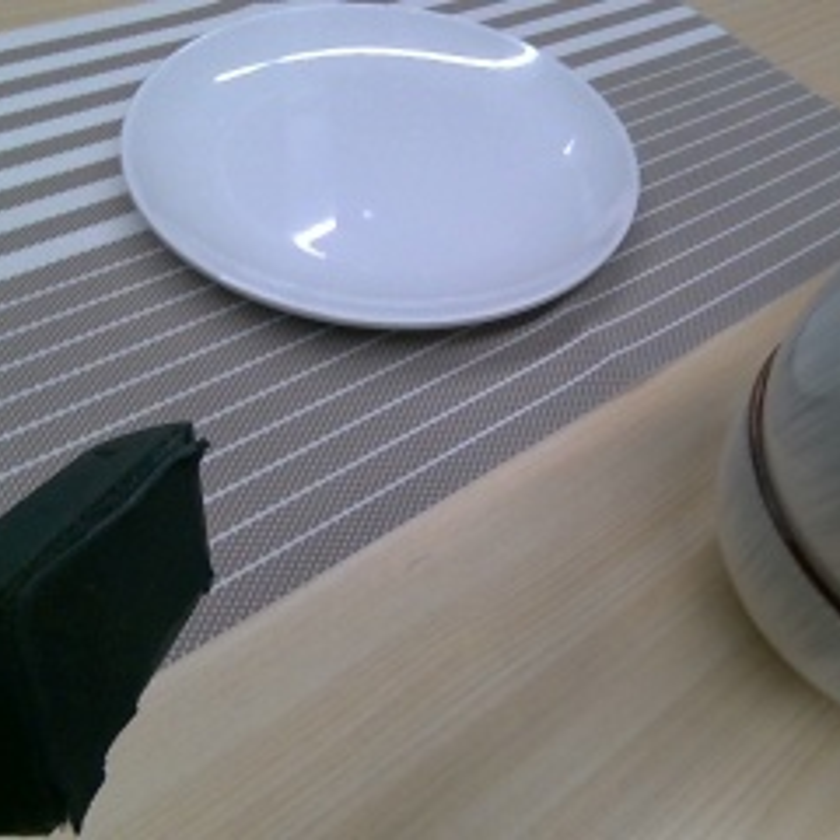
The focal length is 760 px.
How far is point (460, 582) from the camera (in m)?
0.217
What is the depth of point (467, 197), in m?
0.304
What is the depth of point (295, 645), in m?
0.201
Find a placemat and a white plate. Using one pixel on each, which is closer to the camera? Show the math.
Placemat: at (12, 334), depth ≈ 24.4 cm
White plate: at (383, 166), depth ≈ 30.8 cm
Compare the depths: 24.4 < 30.8
Answer: placemat
